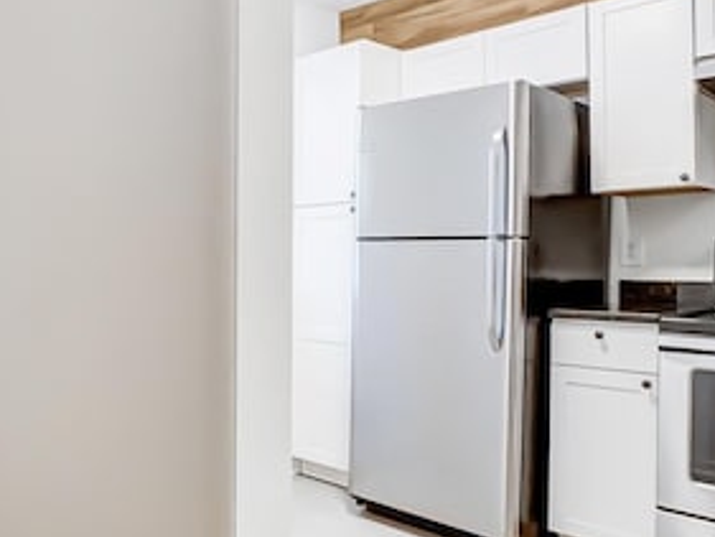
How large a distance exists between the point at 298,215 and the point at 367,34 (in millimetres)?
1167

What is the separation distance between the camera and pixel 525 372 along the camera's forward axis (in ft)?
9.68

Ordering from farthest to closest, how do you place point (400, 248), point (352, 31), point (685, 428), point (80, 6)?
point (352, 31)
point (400, 248)
point (685, 428)
point (80, 6)

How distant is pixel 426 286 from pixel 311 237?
36.0 inches

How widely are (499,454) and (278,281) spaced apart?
1.92 m

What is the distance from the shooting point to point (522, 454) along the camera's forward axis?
292cm

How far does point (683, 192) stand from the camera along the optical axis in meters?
3.22

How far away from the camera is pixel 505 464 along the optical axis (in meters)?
2.87

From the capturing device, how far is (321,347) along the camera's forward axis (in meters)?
3.77

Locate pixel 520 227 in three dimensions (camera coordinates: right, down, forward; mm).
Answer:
(588, -154, 2897)

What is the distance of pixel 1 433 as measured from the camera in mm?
1784

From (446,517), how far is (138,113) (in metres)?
2.25

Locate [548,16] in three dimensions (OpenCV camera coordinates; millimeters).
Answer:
(798, -1099, 3358)

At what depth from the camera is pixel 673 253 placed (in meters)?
3.28

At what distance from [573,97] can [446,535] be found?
79.1 inches

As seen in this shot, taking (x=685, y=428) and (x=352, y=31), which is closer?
(x=685, y=428)

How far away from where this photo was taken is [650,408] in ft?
9.19

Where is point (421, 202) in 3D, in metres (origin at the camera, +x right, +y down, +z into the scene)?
(0.24, -0.28, 3.13)

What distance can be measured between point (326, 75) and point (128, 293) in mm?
2697

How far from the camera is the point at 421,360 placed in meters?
3.11

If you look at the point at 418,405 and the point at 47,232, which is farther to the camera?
the point at 418,405

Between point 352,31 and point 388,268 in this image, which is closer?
point 388,268

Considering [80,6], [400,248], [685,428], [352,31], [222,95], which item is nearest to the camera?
[222,95]
